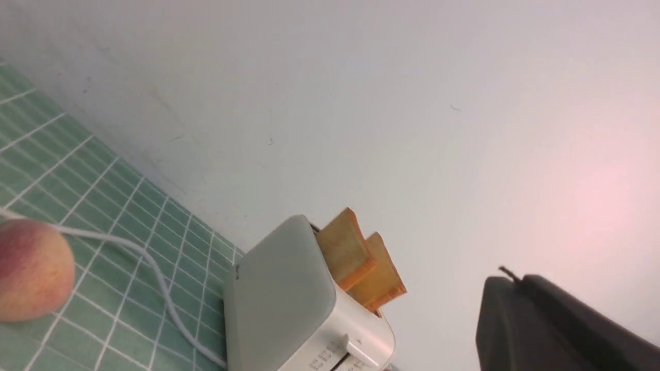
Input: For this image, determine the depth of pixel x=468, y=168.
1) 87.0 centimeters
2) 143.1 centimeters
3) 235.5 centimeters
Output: 1) 87.0 centimeters
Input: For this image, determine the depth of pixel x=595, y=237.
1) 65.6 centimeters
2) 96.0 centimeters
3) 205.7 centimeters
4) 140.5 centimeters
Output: 2) 96.0 centimeters
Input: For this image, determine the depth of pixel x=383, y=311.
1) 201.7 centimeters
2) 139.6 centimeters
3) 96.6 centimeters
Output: 3) 96.6 centimeters
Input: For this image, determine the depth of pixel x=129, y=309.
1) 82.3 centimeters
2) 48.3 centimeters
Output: 2) 48.3 centimeters
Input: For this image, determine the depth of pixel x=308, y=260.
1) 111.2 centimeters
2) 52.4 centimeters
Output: 2) 52.4 centimeters
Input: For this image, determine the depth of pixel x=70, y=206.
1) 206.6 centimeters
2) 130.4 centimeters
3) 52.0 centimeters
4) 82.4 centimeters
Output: 3) 52.0 centimeters
